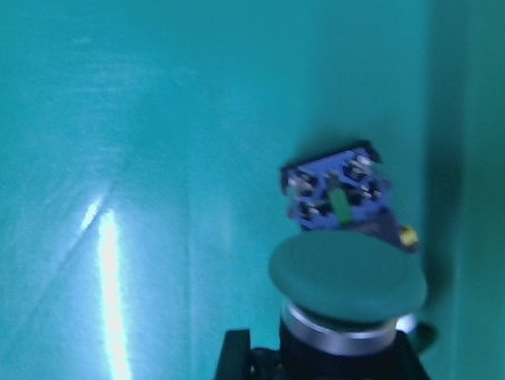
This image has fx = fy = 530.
side-to-side offset of the green button from fingertips
In inches, please.
Answer:
Right: 0.2 inches
Estimate the camera's range to the green button. In inches, please.
Answer:
5.4 inches
